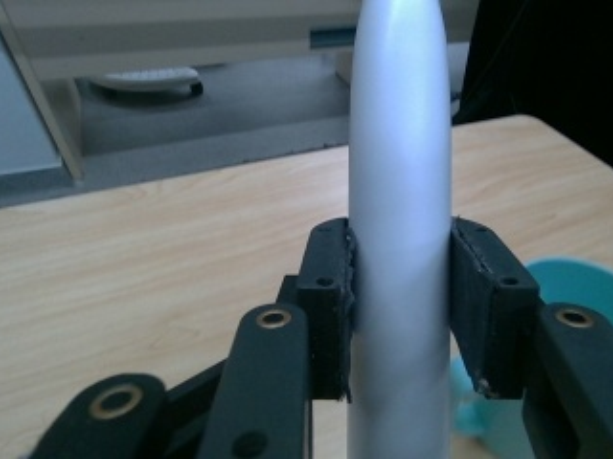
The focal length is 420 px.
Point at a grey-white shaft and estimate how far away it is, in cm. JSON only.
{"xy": [401, 85], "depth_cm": 9.0}
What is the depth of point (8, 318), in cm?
28.6
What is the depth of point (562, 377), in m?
0.061
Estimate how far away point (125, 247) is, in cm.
34.1
